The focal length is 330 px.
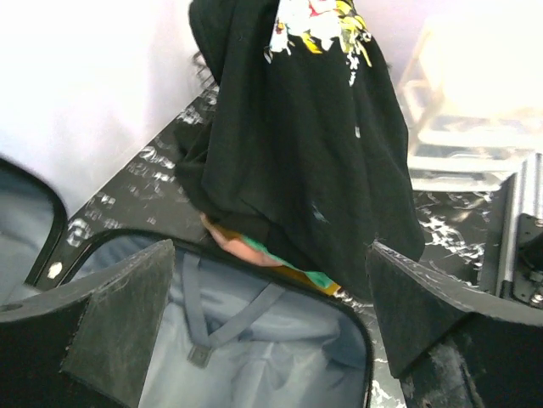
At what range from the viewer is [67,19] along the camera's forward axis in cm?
44.4

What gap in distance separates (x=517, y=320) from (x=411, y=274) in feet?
0.13

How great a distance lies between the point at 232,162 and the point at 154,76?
1.432ft

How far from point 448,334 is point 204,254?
0.40 m

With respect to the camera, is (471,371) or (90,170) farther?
(90,170)

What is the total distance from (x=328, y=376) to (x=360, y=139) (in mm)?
335

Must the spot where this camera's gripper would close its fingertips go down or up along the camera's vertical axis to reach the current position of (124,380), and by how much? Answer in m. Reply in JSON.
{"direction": "down", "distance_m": 0.034}

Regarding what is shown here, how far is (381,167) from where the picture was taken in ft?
1.05

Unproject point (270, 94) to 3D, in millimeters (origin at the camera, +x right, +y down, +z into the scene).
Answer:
(-2, -97, 286)

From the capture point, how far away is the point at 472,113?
0.53 m

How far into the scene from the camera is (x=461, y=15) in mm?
593

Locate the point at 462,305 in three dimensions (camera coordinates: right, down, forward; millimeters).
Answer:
(46, 24, 79)

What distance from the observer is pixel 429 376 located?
0.295 feet

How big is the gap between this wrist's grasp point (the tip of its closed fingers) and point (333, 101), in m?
0.17

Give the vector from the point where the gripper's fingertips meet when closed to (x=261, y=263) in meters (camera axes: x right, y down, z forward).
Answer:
(-0.013, 0.058, 0.303)

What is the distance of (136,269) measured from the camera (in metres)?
0.11

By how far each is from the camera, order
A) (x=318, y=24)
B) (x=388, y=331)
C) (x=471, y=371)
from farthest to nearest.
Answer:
(x=318, y=24)
(x=388, y=331)
(x=471, y=371)

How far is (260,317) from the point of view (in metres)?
0.46

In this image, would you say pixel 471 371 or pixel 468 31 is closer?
pixel 471 371

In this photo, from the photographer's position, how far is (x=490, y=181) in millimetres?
683

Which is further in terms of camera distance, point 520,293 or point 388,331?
point 520,293

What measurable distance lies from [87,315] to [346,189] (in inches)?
9.95

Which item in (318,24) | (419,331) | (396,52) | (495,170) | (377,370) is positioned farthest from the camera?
(396,52)

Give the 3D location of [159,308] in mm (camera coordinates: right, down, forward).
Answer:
(-45, 40, 130)

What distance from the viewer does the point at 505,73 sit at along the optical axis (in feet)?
1.75

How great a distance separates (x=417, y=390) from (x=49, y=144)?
576 millimetres

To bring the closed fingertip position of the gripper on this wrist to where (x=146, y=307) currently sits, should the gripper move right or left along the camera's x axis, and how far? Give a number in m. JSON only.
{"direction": "left", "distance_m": 0.043}
